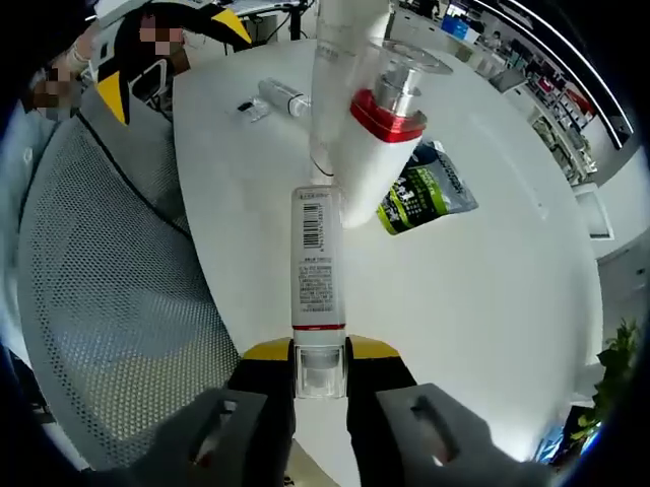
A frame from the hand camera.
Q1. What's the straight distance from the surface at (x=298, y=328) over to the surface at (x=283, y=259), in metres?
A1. 0.100

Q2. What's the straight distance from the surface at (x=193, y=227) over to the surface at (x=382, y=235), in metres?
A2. 0.198

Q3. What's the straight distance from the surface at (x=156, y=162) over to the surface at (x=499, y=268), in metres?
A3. 0.488

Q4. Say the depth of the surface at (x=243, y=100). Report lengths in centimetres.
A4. 27.2

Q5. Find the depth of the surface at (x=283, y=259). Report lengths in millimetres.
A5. 196

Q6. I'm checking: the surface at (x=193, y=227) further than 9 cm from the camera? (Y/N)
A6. Y

